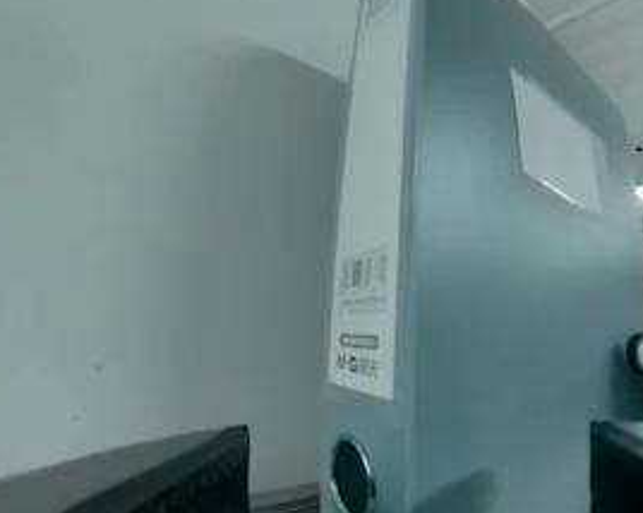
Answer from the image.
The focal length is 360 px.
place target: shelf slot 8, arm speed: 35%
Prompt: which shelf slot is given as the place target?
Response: slot 8

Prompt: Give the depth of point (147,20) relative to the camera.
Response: roughly 20.1 centimeters

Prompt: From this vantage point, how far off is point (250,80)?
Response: roughly 23.8 centimeters

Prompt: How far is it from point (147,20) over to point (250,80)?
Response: roughly 7.6 centimeters

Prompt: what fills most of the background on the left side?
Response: a plain pale wall

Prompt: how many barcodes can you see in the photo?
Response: just one

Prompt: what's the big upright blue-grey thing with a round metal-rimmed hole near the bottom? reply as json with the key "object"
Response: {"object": "file box"}

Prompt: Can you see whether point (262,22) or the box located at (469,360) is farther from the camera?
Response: point (262,22)

